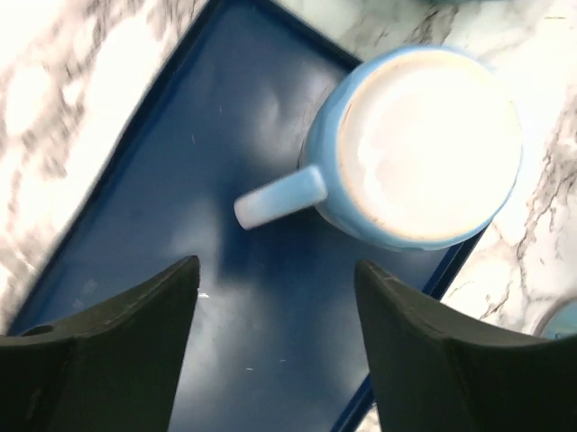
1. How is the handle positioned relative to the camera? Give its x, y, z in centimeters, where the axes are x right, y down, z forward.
[0.4, -1.3, 14.4]
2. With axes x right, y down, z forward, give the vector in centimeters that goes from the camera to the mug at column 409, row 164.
[4.4, -2.1, 13.1]
